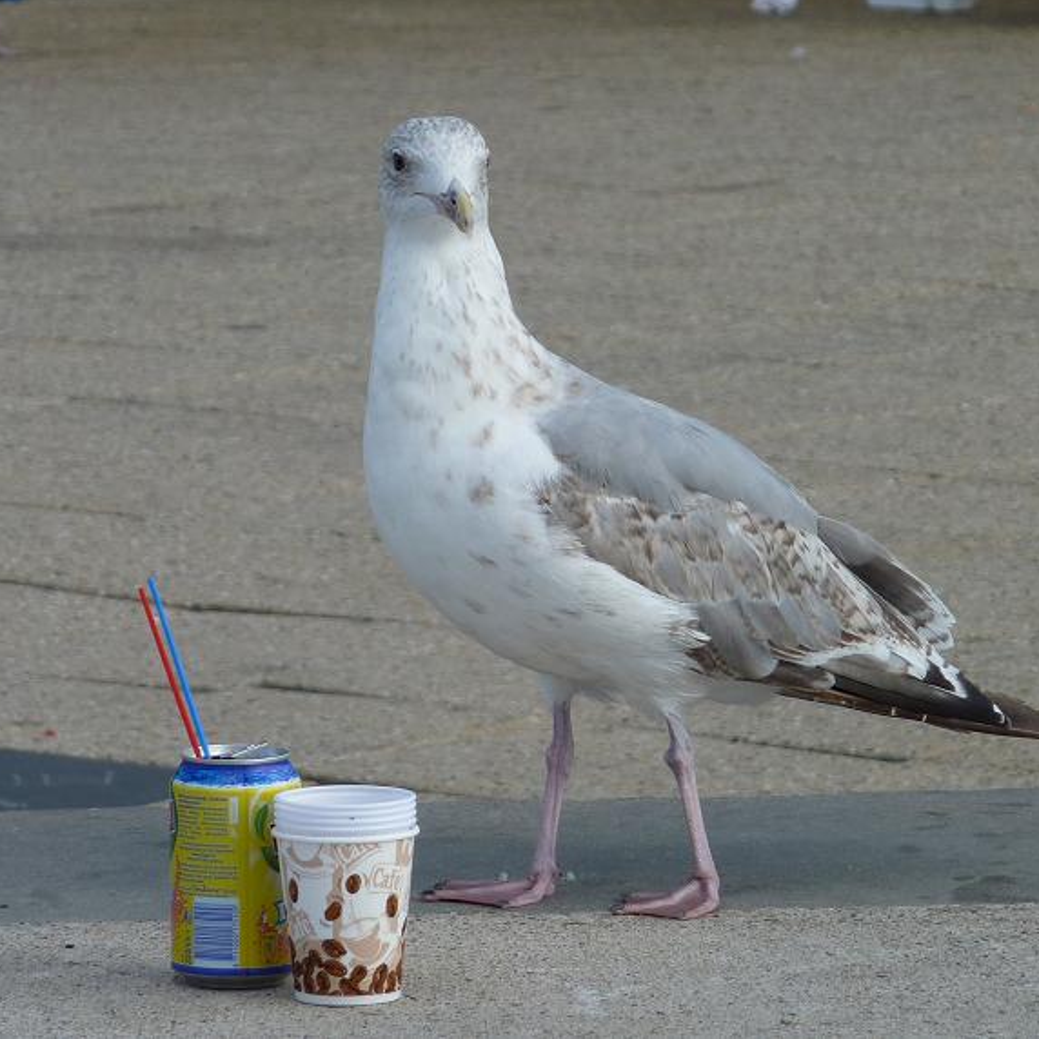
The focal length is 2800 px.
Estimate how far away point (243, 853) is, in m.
3.816
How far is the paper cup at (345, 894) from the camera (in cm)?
371.9
